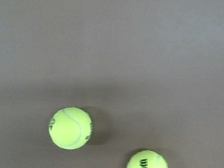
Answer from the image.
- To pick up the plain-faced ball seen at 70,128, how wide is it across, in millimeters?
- approximately 66 mm
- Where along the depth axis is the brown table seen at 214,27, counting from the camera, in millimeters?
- approximately 435 mm
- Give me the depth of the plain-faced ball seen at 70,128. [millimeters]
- approximately 415 mm
